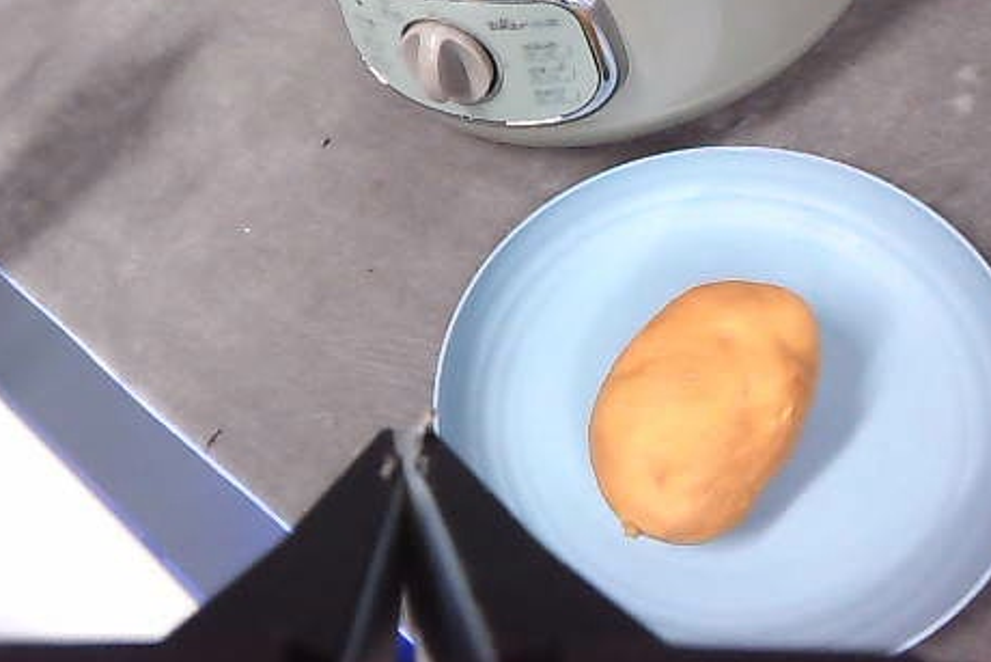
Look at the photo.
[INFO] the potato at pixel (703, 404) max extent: 9 cm
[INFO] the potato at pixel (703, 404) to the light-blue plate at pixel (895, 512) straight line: 8 cm
